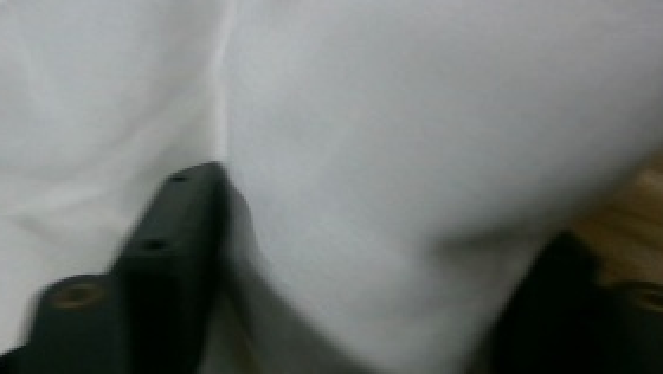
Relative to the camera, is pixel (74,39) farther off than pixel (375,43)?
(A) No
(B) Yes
B
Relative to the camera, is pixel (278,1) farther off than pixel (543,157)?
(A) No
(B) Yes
B
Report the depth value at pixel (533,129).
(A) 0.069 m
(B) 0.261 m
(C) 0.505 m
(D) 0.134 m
A
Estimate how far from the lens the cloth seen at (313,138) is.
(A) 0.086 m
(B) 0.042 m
A
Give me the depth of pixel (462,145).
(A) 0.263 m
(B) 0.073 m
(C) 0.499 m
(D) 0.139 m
B
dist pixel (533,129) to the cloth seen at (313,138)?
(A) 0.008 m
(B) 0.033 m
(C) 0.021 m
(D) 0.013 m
B
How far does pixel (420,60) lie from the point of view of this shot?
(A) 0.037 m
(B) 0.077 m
B
